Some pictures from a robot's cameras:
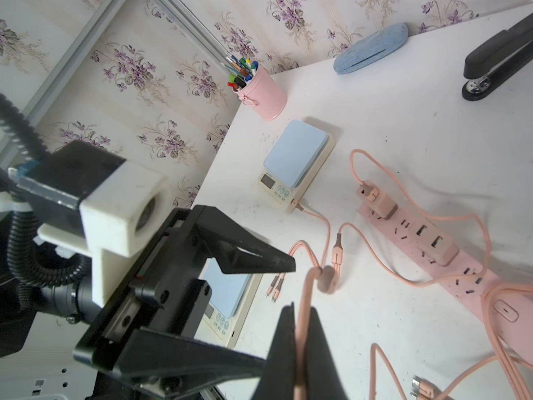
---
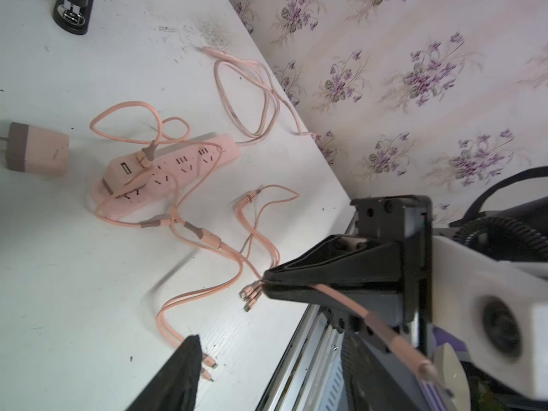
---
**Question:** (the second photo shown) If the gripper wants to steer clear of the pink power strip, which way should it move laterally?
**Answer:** Right.

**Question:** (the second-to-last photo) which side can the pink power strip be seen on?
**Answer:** Right.

